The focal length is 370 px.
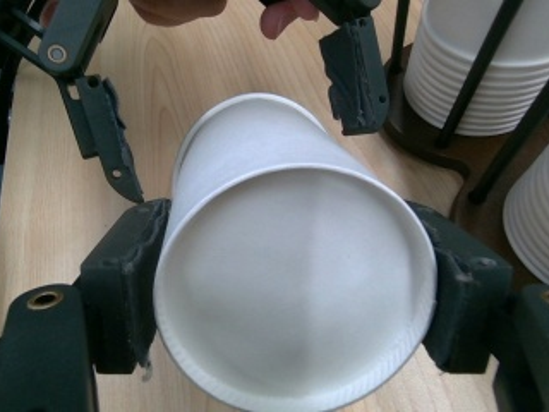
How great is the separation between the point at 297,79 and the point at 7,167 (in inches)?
8.82

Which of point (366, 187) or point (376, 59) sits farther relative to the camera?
point (376, 59)

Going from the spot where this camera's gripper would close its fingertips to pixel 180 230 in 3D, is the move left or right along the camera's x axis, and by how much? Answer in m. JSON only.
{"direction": "left", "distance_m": 0.017}

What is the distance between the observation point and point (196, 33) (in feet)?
1.028

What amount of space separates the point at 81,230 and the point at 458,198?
22.1 cm

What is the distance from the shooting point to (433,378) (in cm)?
17.2

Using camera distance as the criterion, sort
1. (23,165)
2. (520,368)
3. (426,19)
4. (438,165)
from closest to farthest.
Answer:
1. (520,368)
2. (426,19)
3. (438,165)
4. (23,165)

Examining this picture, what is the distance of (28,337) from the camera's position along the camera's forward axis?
0.054m

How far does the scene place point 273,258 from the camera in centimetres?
7.0

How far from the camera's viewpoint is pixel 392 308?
7.5 centimetres

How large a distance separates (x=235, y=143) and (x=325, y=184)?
0.079ft

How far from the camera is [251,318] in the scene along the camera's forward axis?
0.073 metres

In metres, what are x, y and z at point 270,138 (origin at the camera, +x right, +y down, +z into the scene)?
(-0.001, -0.014, 0.079)

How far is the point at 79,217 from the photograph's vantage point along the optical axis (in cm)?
23.3

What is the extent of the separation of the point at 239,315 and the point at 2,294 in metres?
0.213

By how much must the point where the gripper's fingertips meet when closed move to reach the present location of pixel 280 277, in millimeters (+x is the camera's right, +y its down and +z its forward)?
(1, 7, -42)

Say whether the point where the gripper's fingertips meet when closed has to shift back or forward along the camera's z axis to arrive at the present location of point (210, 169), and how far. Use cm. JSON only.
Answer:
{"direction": "back", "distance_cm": 3.9}

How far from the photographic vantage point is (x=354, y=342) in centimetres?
7.6

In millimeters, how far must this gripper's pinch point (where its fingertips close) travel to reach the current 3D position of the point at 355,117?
57

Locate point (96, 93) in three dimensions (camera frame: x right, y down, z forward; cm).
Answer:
(-5.7, -3.6, 11.4)

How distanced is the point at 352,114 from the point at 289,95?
0.132 meters

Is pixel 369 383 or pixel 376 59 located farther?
pixel 376 59

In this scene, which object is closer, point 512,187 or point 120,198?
point 512,187

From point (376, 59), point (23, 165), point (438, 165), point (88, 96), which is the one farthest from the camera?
point (23, 165)

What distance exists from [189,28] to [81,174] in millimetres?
160

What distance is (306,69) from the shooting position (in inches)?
10.90

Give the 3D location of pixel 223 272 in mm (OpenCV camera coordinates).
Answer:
(-10, 12, 70)
